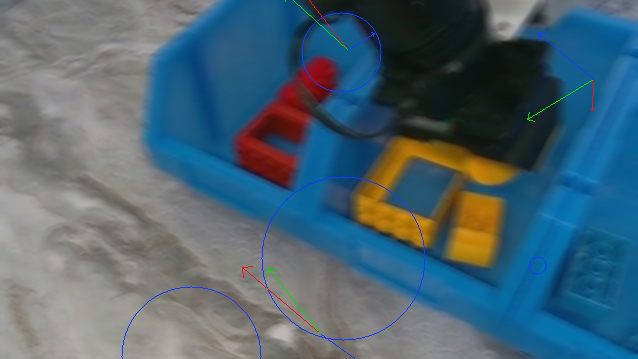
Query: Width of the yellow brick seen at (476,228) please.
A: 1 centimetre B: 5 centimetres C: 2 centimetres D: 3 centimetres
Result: D
